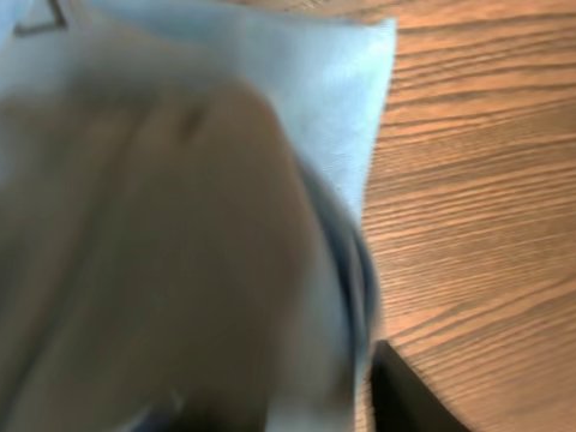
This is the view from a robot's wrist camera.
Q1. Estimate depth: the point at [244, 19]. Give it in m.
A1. 0.158

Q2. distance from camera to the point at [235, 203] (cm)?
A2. 15.2

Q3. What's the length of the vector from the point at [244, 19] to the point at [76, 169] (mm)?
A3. 91

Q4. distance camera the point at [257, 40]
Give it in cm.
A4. 15.9

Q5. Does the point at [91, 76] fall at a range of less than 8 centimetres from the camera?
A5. No.

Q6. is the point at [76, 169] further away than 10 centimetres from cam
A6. Yes.

